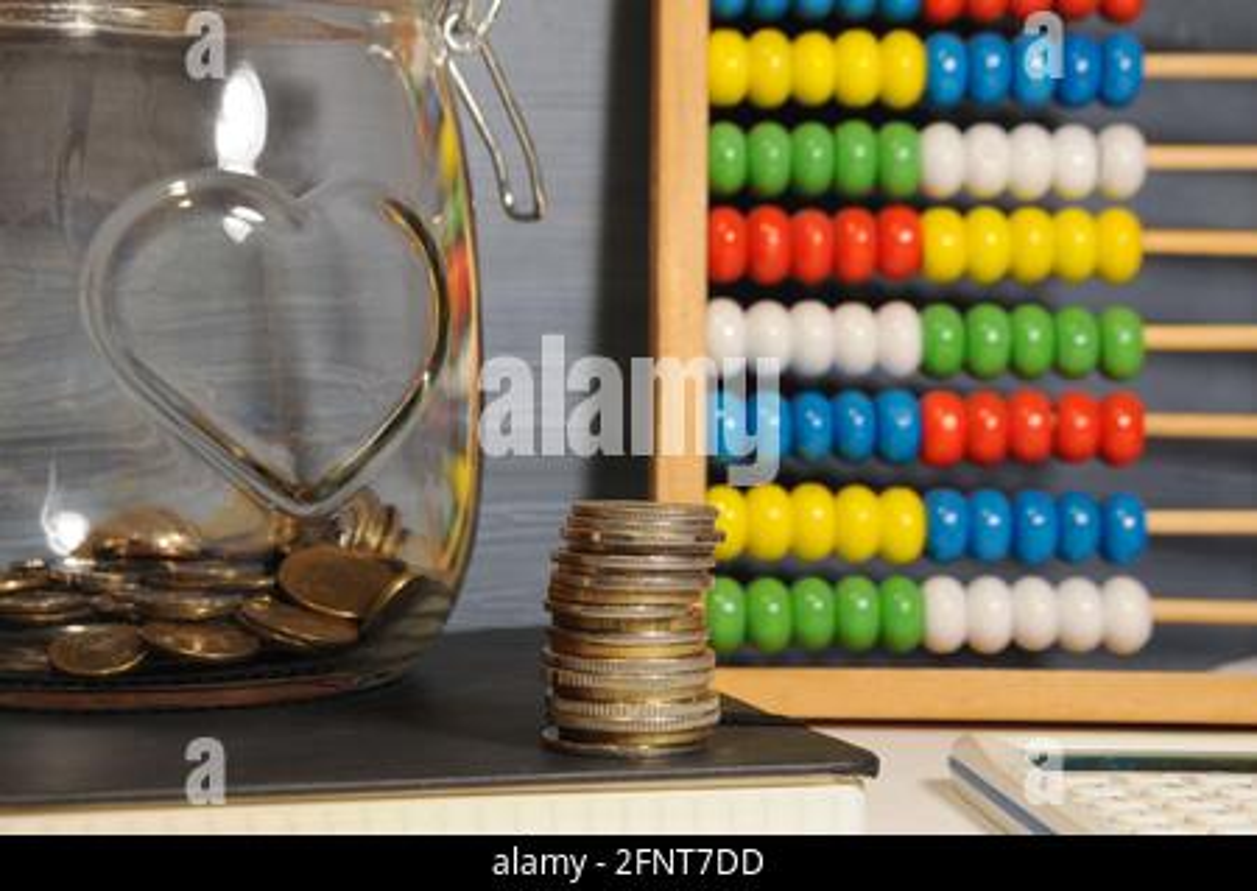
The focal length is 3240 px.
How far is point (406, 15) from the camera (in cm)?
56.3
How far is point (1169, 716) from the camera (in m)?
0.637
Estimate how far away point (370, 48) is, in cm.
55.8
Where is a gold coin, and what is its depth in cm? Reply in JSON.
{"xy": [202, 641], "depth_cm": 52.6}
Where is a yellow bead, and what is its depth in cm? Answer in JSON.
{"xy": [858, 68], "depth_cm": 64.3}
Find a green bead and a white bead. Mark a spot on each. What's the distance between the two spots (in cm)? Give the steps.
Green bead: pixel (987, 342), depth ≈ 64.6 cm
White bead: pixel (942, 160), depth ≈ 64.7 cm
Offset across the image ≈ 3.7 cm
Depth offset = 64.7 - 64.6 = 0.1 cm
Total distance = √(offset across the image² + depth offset²) = √(3.7² + 0.1²) = 3.7 cm
